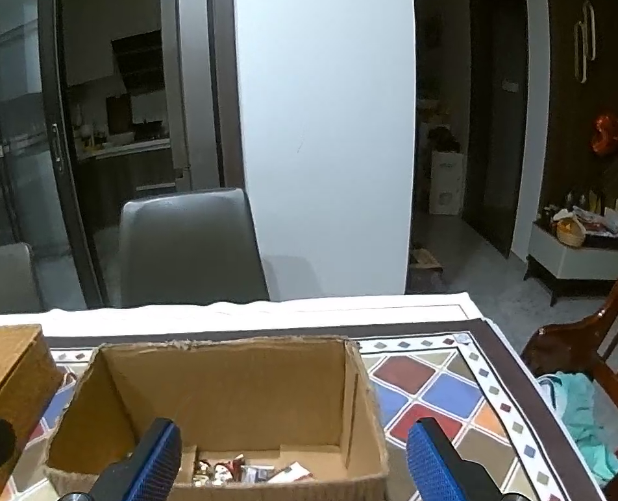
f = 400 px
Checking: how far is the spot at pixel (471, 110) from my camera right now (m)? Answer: It's about 3.104 m away.
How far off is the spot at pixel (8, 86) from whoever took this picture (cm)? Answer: Looks like 124.6 cm.
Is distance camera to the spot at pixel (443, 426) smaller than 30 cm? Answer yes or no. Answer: No
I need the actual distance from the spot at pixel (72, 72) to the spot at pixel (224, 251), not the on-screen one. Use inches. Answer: 126.3 in or so.
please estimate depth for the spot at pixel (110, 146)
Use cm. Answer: Close to 321.6 cm.
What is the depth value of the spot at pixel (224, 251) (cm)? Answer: I'd estimate 105.5 cm.
